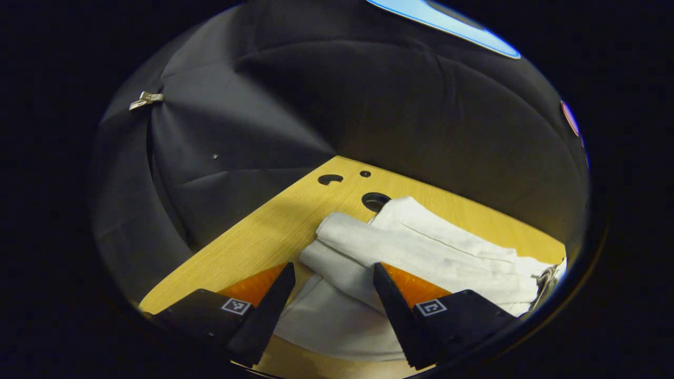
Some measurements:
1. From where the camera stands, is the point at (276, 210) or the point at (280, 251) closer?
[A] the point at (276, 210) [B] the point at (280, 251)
[B]
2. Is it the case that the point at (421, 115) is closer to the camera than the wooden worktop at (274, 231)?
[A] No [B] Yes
[A]
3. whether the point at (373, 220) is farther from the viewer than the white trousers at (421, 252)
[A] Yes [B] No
[A]
